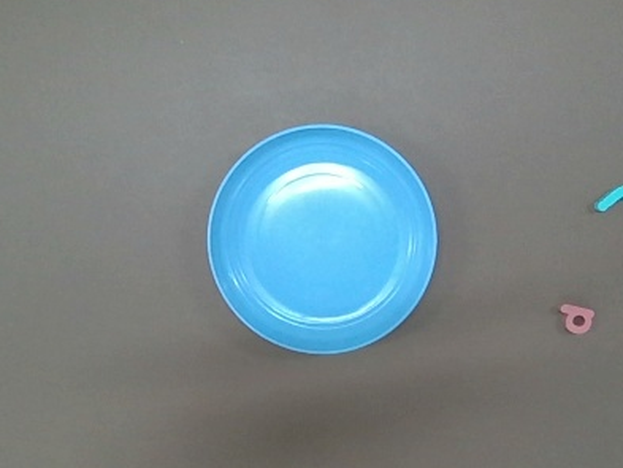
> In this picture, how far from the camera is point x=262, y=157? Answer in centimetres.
Around 53.7 centimetres.
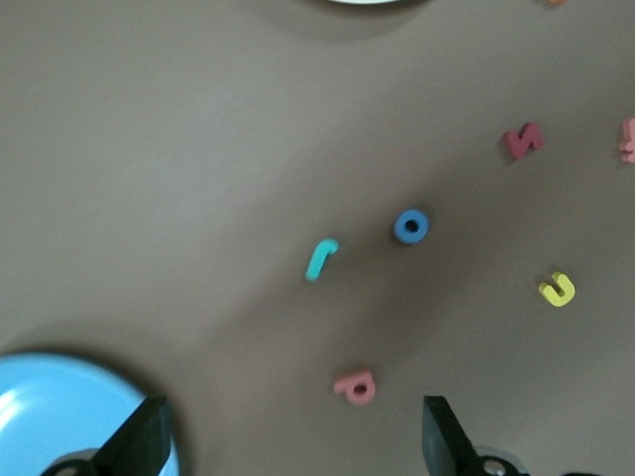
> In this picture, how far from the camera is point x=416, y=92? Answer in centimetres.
Around 31.8 centimetres.
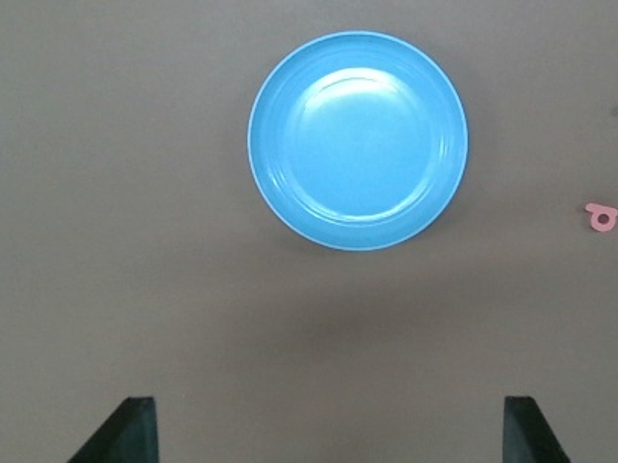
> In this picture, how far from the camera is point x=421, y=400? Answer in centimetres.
Around 59.7 centimetres.
